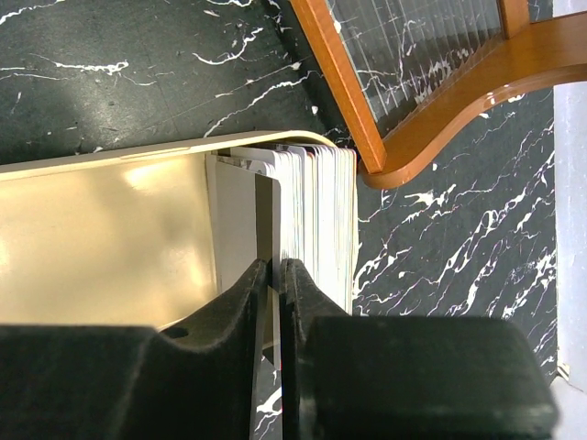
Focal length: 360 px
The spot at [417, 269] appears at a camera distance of 0.305 metres.
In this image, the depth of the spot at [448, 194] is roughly 0.306 metres.
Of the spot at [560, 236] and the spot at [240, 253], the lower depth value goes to the spot at [240, 253].
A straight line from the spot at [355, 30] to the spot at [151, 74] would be 0.125 metres long.
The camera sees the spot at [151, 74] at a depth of 0.162 metres.
